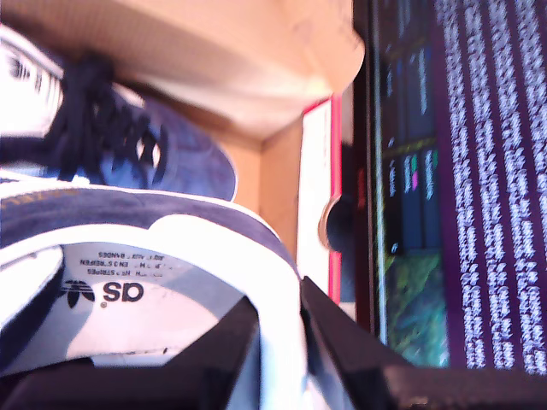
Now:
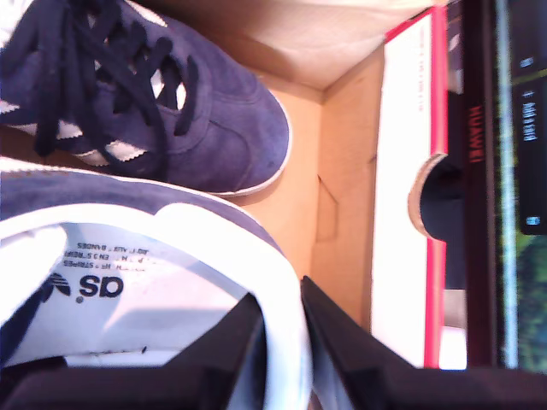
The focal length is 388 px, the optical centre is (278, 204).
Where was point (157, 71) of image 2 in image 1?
[140, 139]
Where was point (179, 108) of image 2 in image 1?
[155, 163]
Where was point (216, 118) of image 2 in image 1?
[182, 170]
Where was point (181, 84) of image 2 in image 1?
[156, 147]
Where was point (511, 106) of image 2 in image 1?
[382, 171]
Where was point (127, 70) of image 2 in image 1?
[120, 141]
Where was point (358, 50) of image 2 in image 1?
[285, 119]
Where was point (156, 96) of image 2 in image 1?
[139, 156]
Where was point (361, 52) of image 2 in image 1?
[287, 120]
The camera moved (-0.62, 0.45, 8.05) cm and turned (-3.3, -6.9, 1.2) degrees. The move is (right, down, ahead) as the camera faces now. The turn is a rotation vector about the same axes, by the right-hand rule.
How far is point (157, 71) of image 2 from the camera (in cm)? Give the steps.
Same point in image 1: (140, 139)
Lens distortion: small
Corrected for the turn = (140, 139) rotated by (3.3, 6.9, -1.2) degrees = (188, 121)
Disparity in y = 121 − 71 = 50 px
Pixels from centre = 121 − 204 = -83 px
Depth = (focal length × move down − pixels from centre × move ahead) / disparity = (388 × 0.45 − (-83) × 8.05) / 50 = (174.6 − (-668.15)) / 50 = 842.75 / 50 = 16.9 cm
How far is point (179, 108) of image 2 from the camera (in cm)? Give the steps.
Same point in image 1: (155, 163)
Lens distortion: small
Corrected for the turn = (155, 163) rotated by (3.3, 6.9, -1.2) degrees = (203, 144)
Disparity in y = 144 − 108 = 36 px
Pixels from centre = 144 − 204 = -60 px
Depth = (focal length × move down − pixels from centre × move ahead) / disparity = (388 × 0.45 − (-60) × 8.05) / 36 = (174.6 − (-483)) / 36 = 657.6 / 36 = 18.3 cm
